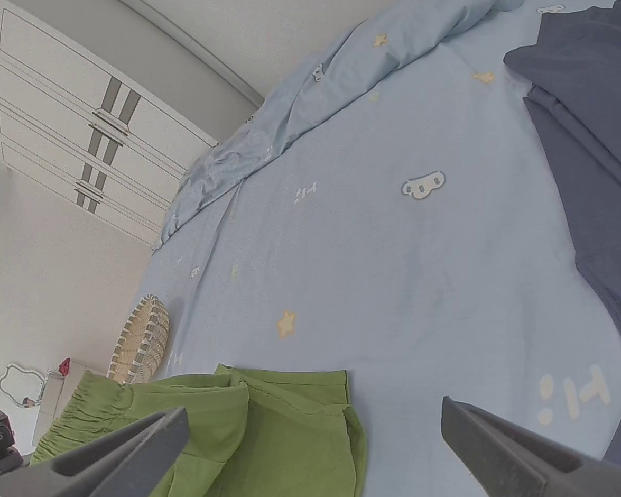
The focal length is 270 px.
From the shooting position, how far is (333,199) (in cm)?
41.3

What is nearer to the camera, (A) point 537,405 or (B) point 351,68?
(A) point 537,405

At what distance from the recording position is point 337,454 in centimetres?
20.1

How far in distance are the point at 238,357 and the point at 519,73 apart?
21.41 inches

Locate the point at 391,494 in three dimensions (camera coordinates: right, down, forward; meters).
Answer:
(0.064, 0.187, 0.157)

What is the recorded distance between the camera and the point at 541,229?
18.7cm

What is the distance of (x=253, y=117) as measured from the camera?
1.091 metres

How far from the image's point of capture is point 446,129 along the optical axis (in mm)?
320

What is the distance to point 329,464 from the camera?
0.200 metres

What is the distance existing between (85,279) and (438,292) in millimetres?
3513

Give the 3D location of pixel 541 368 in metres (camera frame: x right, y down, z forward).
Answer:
(0.158, 0.077, 0.141)

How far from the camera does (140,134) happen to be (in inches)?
53.17

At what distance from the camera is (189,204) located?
1.007 meters

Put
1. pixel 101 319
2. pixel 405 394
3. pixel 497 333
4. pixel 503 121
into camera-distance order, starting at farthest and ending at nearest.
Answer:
pixel 101 319
pixel 503 121
pixel 405 394
pixel 497 333

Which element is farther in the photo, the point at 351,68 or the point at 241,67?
the point at 241,67

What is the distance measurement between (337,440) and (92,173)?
225.2cm

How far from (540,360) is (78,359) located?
3.919m

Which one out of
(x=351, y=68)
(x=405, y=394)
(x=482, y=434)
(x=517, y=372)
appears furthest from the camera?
(x=351, y=68)

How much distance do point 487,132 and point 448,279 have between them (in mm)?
184

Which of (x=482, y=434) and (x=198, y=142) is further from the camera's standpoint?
(x=198, y=142)

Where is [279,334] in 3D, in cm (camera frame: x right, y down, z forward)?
(-4.1, 11.1, 34.2)

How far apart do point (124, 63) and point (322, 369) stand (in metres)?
1.599

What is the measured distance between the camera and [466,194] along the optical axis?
0.841 feet
